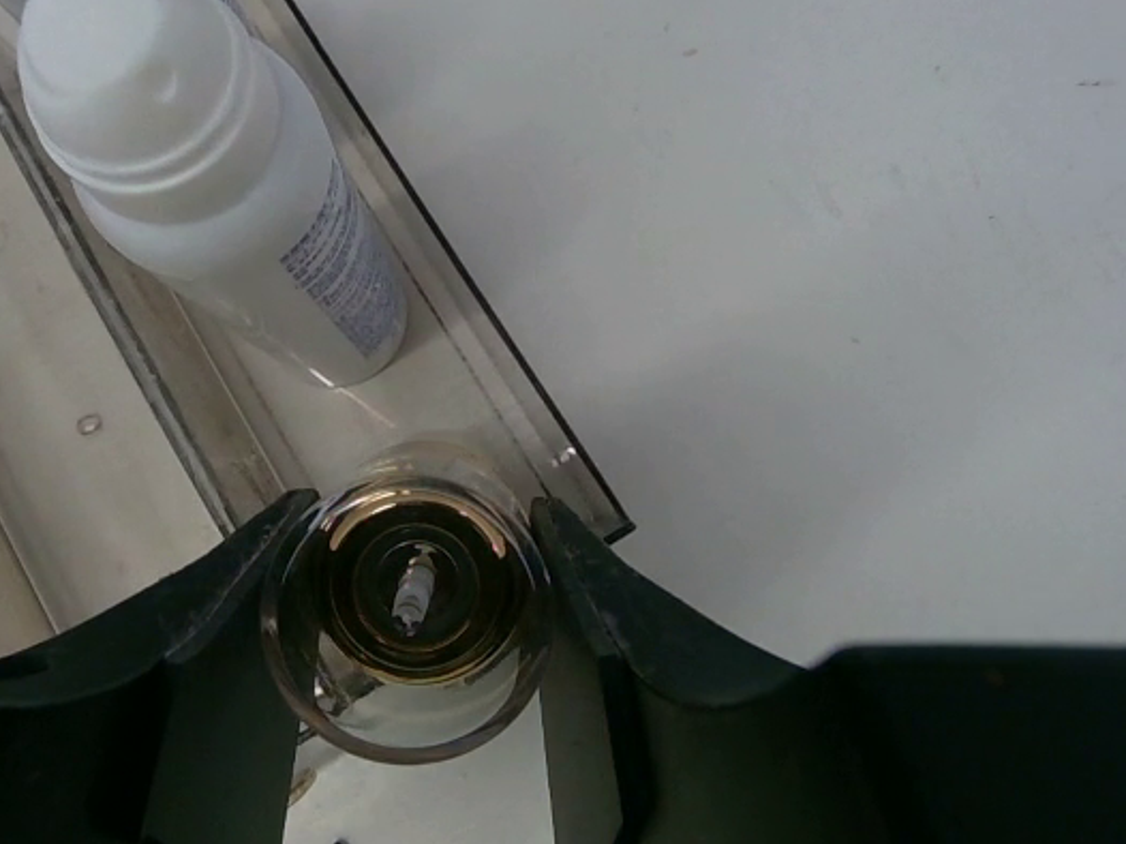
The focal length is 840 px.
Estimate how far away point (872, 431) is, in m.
0.242
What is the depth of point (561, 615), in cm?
9.0
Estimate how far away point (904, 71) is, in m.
0.255
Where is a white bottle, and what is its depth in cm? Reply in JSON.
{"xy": [193, 144], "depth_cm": 11.5}
